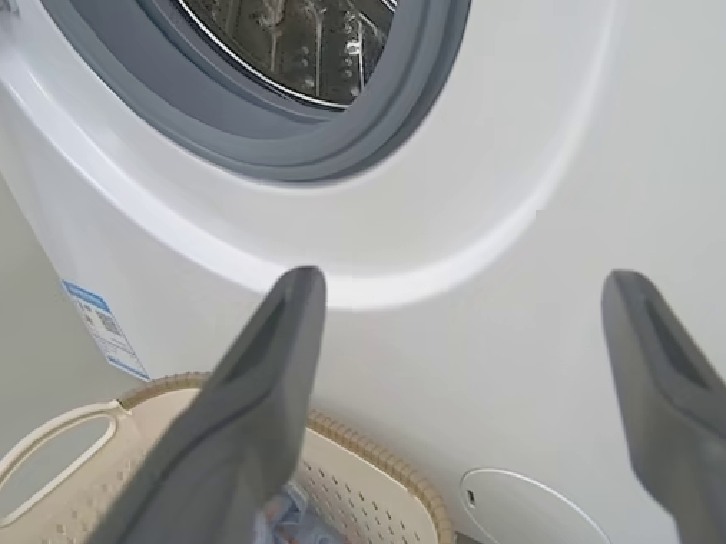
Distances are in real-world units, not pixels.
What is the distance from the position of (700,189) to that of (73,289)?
1.965 feet

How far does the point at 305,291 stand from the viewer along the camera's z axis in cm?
10.1

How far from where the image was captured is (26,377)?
2.701 feet

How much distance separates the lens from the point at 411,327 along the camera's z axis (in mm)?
410

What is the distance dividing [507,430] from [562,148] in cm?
19.7

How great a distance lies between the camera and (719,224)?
0.256 m

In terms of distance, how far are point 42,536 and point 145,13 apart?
371 millimetres

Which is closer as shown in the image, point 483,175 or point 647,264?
point 647,264

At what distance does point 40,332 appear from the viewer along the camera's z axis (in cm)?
88.4

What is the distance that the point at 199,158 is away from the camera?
47.7 centimetres

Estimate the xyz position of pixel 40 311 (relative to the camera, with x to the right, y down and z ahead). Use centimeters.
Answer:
(-39.2, 4.6, 91.8)

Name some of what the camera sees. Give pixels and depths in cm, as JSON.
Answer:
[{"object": "basket", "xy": [57, 520], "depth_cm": 53.1}]

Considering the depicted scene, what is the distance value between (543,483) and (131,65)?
1.220 ft

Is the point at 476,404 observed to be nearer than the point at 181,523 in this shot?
No

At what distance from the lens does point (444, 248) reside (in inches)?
14.91

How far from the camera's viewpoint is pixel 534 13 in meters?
0.272

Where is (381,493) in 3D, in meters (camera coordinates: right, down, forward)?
(0.013, 0.146, 0.479)

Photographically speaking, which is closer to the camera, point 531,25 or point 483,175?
point 531,25
